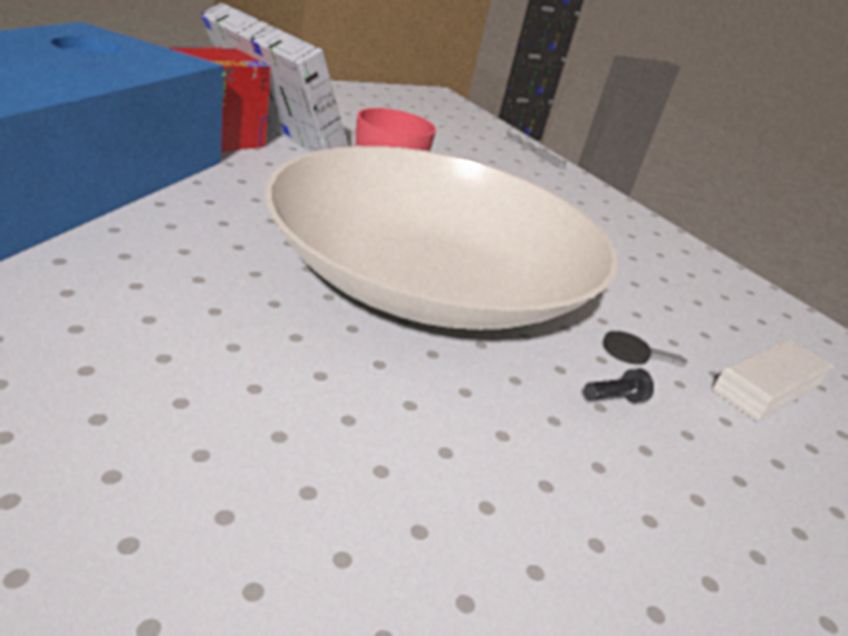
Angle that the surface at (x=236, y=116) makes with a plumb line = 0 deg
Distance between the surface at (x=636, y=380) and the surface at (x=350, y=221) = 175 millimeters
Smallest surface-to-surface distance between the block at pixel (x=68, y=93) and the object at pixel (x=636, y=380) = 249 millimeters
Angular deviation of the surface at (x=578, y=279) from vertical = 45 deg
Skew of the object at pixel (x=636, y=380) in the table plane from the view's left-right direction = 22 deg
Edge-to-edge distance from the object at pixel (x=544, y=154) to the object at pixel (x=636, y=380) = 293 millimeters
